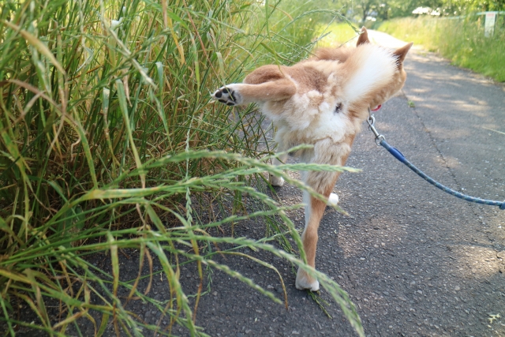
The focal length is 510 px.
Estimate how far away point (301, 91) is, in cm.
71.6
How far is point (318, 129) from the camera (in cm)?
71.9
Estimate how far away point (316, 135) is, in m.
0.720
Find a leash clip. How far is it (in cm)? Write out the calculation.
Pixel: (373, 128)
Edges: (368, 106), (379, 144)
Size in pixels = √((379 - 368)² + (144 - 106)²) = 40 px
True size ≈ 6.5 cm
Distance from the camera = focal length × true size / size in pixels = 510 × 6.5 / 40 = 82.9 cm
